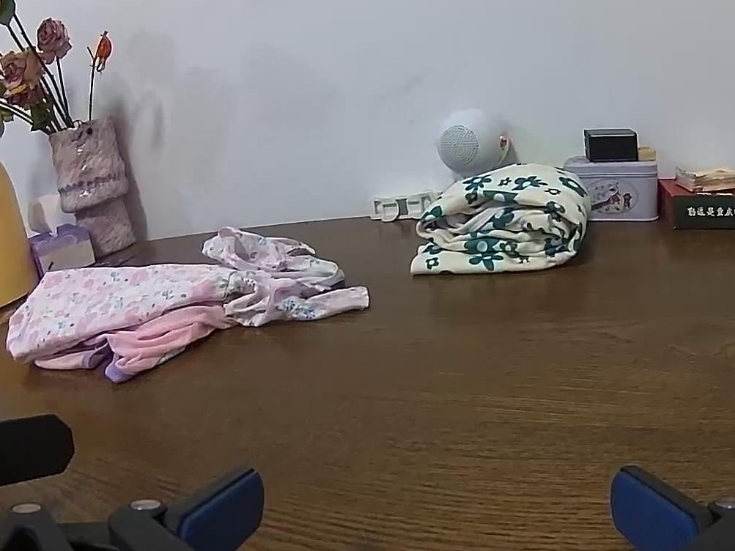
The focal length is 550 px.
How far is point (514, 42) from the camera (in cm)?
56.9
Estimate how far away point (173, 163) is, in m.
0.769
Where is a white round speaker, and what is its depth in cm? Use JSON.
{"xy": [473, 142], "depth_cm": 57.2}
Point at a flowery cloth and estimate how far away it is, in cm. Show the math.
Pixel: (518, 215)
Endpoints: (419, 221), (587, 215)
Apparent size = sqrt((587 - 419)^2 + (221 - 215)^2) = 168 px
Physical size: about 14.5 cm
Depth = focal length * physical size / apparent size = 550 * 14.5 / 168 = 47.5 cm
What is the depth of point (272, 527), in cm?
19.8
